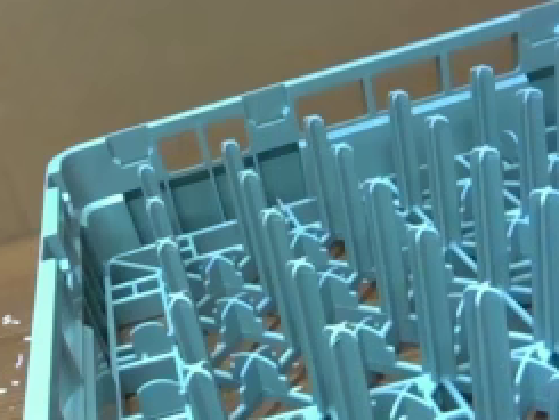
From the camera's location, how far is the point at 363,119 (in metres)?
0.516

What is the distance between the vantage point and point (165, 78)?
1.899ft

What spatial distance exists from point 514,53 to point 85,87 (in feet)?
1.009

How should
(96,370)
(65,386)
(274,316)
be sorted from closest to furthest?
(65,386) < (96,370) < (274,316)

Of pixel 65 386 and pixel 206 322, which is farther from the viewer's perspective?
pixel 206 322

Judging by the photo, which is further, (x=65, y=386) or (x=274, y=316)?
(x=274, y=316)

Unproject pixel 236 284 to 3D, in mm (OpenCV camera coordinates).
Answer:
(-28, 46, 461)

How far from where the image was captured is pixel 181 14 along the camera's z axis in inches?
22.08

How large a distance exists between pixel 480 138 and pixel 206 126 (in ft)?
0.568

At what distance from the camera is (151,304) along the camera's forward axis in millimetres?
471

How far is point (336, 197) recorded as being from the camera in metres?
0.490

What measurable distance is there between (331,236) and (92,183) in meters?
0.163

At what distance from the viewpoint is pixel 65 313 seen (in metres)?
0.315

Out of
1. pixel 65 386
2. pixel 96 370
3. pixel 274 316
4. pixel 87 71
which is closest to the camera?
pixel 65 386

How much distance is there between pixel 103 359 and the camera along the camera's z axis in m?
0.382

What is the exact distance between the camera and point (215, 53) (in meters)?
0.577

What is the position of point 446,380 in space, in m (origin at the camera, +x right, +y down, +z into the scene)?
(0.071, 0.075, 0.343)

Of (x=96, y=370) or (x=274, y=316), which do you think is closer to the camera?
(x=96, y=370)

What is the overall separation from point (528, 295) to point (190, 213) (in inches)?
8.62

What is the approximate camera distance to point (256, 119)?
50.2cm

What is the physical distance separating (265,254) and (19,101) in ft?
0.838

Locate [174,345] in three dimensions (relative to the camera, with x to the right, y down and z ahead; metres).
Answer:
(-0.062, 0.079, 0.428)

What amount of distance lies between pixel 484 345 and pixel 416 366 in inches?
4.42
